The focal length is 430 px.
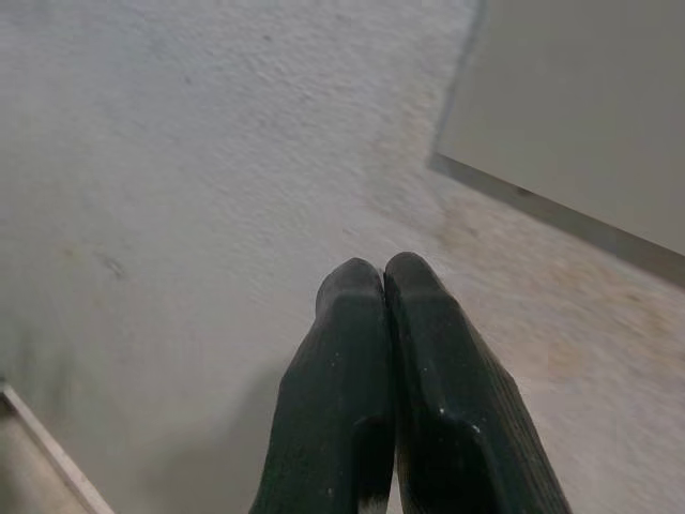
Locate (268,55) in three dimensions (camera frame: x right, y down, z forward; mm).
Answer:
(-26, -70, 157)

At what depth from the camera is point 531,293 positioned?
0.131 m

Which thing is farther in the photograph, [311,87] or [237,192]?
[237,192]

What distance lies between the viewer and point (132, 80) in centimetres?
20.5

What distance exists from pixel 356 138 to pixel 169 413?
0.267 metres

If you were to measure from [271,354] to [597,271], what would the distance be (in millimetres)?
149

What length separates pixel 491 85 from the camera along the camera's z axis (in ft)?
0.377

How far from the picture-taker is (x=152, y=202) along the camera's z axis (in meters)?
0.231

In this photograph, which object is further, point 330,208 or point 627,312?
point 330,208

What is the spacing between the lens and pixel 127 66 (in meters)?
0.203

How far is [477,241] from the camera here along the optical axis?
0.135 metres

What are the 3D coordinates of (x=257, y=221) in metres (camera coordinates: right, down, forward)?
(-0.036, -0.012, 0.190)

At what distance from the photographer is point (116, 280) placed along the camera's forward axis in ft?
0.957

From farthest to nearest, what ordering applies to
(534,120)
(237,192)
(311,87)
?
(237,192), (311,87), (534,120)

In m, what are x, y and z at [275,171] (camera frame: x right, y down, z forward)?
(-0.026, -0.031, 0.176)

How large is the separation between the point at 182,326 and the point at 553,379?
7.98 inches

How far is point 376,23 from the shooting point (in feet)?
0.421

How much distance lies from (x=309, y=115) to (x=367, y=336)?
0.358ft

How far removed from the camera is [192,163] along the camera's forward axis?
202 mm

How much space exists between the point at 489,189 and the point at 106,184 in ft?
0.717

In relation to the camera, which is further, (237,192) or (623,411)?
(237,192)

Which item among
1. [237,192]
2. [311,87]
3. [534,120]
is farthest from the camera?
[237,192]

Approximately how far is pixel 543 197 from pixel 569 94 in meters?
0.028
